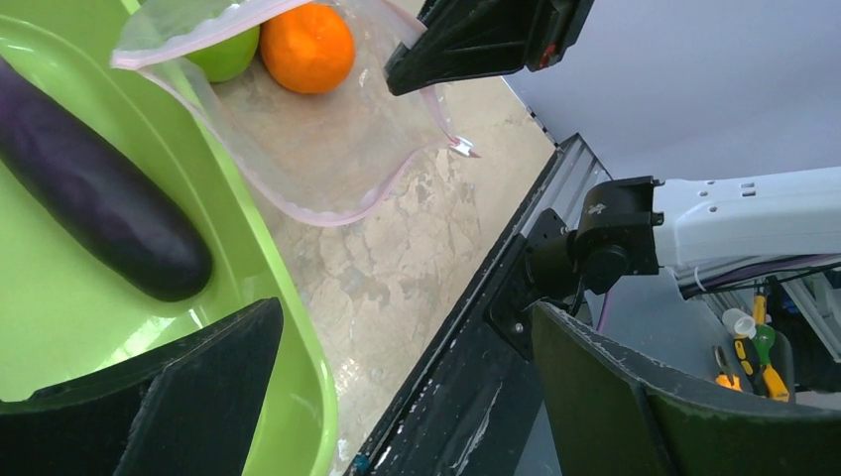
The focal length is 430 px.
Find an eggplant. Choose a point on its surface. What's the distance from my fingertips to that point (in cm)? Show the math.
Where the fingertips would meet: pixel (404, 311), depth ≈ 14.8 cm
Eggplant: pixel (97, 193), depth ≈ 22.3 cm
Forward = object depth - fingertip depth = 22.3 - 14.8 = 7.5 cm
Right of the fingertips ≈ -16.6 cm
Down from the fingertips ≈ -4.9 cm
Distance = √(forward² + right² + down²) = √(7.5² + (-16.6)² + (-4.9)²) = 18.9 cm
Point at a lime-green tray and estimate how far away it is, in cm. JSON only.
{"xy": [79, 321], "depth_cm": 23.5}
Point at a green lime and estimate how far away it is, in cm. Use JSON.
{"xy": [223, 59], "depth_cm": 30.5}
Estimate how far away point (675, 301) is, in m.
0.657
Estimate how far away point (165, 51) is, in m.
0.174
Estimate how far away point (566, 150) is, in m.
0.645
